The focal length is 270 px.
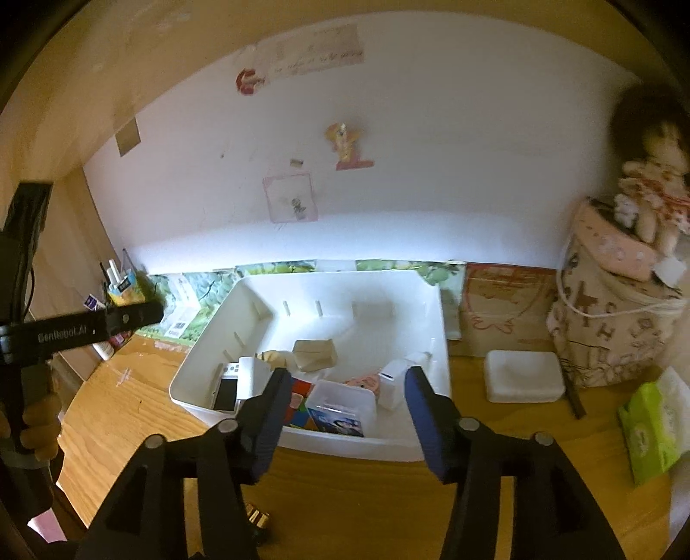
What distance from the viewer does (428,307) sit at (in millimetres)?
385

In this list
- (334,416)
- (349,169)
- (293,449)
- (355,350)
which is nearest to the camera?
(334,416)

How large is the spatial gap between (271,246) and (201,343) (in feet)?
0.59

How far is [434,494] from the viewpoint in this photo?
0.21 meters

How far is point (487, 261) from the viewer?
0.33 meters

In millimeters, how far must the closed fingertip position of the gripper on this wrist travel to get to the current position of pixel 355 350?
257

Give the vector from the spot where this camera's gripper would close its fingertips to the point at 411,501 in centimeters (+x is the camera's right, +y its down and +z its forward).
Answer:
(6.3, 16.6, 8.5)

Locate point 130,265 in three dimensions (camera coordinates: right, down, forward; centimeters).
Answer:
(-55.1, -9.9, 49.6)

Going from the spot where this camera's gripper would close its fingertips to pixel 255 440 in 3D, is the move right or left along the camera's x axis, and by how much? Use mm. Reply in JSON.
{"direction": "left", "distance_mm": 30}

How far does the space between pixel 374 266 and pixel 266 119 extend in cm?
25.4

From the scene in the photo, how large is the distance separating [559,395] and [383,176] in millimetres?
354

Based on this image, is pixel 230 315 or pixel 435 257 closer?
pixel 435 257

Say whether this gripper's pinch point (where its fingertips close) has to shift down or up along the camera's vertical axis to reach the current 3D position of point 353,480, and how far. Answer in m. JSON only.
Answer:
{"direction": "down", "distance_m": 0.153}

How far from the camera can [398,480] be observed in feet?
0.77

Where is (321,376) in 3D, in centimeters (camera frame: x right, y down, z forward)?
(-3.9, 9.9, 35.5)

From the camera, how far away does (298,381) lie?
0.946 feet

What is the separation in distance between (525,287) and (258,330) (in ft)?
1.46

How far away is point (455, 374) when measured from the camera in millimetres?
326

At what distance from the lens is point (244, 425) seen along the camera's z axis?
0.08 meters

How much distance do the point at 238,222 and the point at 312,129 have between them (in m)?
0.18

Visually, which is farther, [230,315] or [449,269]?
[230,315]

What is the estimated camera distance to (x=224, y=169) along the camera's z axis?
1.051 ft

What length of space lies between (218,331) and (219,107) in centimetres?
32.7

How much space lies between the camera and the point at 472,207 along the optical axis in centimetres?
29.2

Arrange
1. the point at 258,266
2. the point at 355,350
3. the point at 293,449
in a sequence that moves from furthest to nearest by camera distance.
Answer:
1. the point at 258,266
2. the point at 355,350
3. the point at 293,449

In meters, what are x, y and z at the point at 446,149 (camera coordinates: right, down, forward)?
(0.112, -0.178, 0.253)

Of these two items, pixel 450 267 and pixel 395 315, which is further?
pixel 395 315
